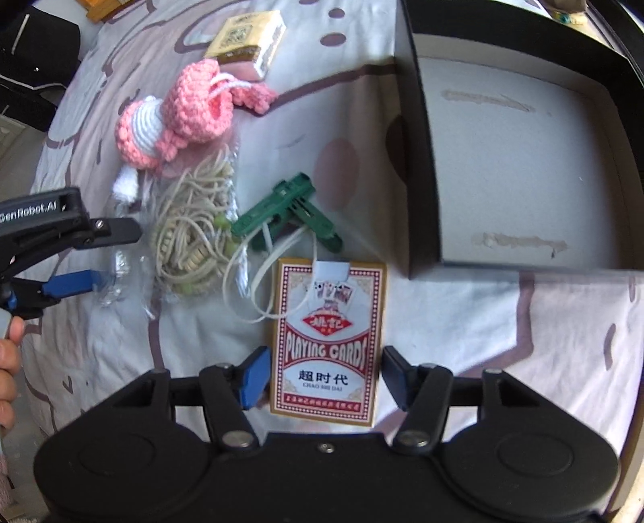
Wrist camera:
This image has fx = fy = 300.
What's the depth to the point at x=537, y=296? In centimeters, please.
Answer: 15.3cm
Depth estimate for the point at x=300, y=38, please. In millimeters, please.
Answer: 191mm
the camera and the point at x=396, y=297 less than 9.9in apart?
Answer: yes
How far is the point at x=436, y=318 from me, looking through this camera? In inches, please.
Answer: 6.3in
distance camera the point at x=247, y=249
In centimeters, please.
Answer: 18.0cm
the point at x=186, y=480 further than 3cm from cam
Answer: yes
